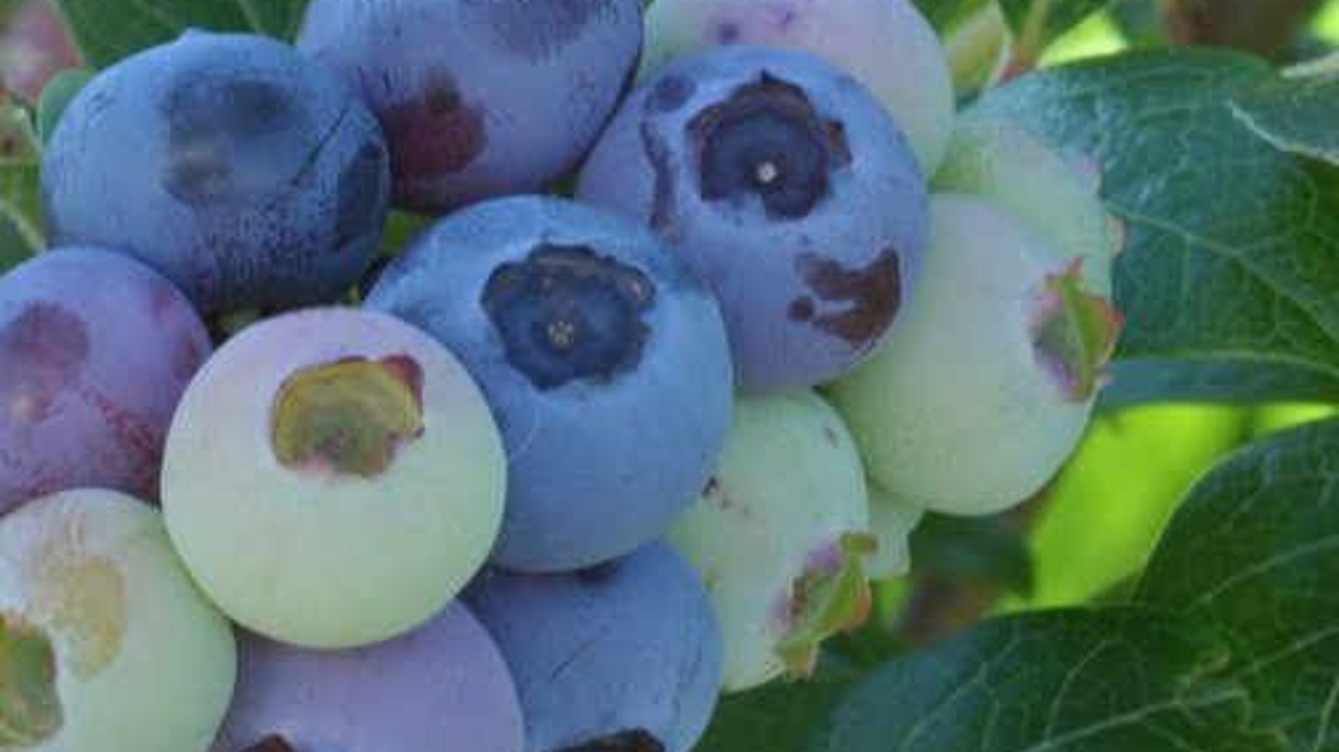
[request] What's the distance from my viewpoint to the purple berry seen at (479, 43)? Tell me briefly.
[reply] Roughly 23.6 cm.
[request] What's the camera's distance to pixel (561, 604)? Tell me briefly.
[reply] Looks like 23.3 cm.
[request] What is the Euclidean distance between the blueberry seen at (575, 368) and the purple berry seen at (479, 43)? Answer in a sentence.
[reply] It's about 1.8 cm.
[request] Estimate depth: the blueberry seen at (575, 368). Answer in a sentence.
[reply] The camera is 22.6 cm from the blueberry seen at (575, 368).
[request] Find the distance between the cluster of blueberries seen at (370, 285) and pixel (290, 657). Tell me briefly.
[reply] ~2.0 cm
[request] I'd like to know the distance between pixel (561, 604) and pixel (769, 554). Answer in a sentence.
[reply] My estimate is 1.1 cm.
